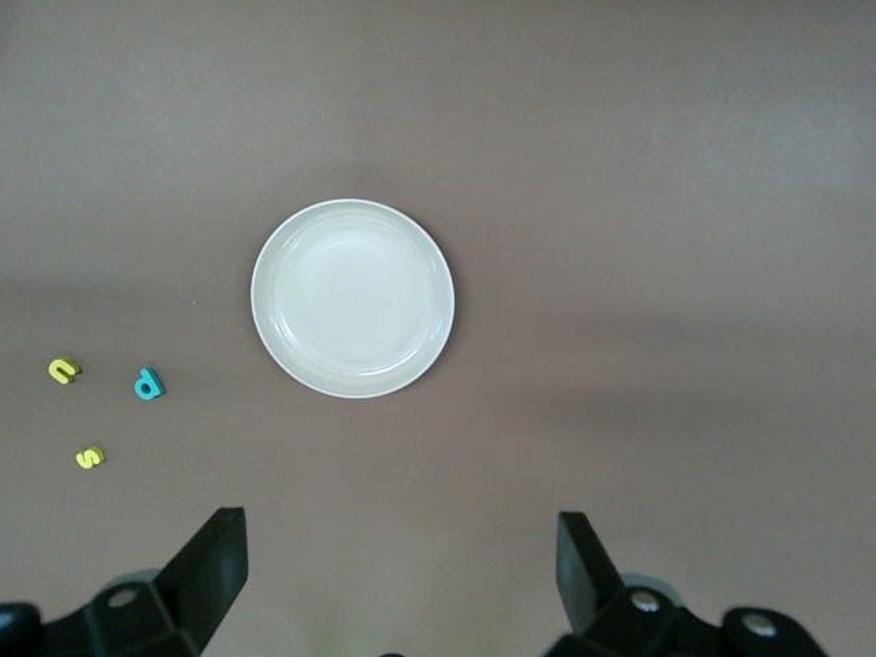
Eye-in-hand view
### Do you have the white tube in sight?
No.

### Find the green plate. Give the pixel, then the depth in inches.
I don't see the green plate anywhere in the frame.

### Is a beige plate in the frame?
Yes.

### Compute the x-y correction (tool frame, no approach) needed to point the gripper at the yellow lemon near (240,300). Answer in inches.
This photo doesn't show any yellow lemon.

